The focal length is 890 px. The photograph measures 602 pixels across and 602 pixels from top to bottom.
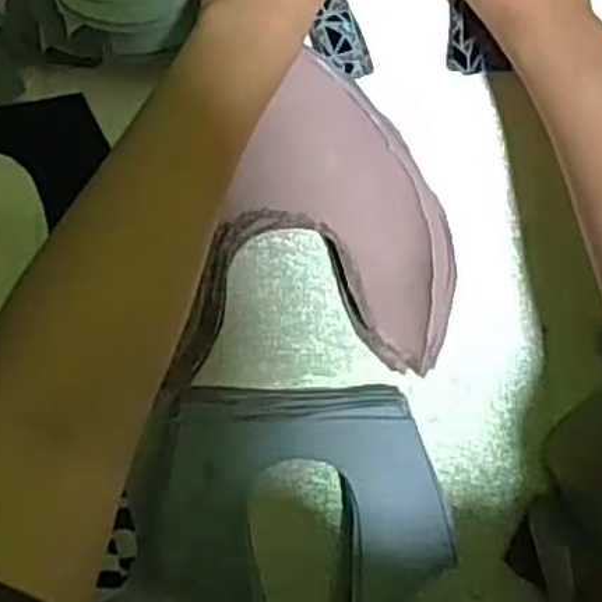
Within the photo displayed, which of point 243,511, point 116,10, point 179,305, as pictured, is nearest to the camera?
point 179,305

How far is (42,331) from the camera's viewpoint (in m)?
0.32

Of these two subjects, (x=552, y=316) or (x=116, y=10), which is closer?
(x=116, y=10)

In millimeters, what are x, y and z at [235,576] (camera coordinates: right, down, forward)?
(-35, 140, 504)

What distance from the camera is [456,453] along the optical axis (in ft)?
1.69

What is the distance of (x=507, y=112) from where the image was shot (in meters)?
0.47

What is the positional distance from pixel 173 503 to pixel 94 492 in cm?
17.2

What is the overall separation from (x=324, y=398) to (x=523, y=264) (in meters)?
0.13

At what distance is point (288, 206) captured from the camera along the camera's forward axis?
1.501 ft

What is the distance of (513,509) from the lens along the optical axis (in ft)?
1.70

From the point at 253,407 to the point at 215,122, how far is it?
177 mm

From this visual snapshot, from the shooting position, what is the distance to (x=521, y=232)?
490mm

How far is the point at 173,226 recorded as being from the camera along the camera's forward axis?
14.01 inches

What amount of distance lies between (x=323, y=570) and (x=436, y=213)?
0.21 meters

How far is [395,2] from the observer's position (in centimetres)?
46.5

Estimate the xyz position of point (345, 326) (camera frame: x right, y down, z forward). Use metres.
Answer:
(0.025, 0.012, 0.504)

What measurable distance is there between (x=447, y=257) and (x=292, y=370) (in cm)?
10.9

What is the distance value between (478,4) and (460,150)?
0.09 metres

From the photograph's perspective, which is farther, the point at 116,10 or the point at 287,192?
the point at 287,192

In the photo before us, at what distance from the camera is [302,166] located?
1.486 feet

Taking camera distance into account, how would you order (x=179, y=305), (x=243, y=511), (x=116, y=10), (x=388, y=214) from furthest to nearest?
(x=243, y=511) > (x=388, y=214) > (x=116, y=10) > (x=179, y=305)

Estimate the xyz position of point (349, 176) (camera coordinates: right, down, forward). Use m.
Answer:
(0.025, -0.064, 0.453)

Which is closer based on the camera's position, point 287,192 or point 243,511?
point 287,192
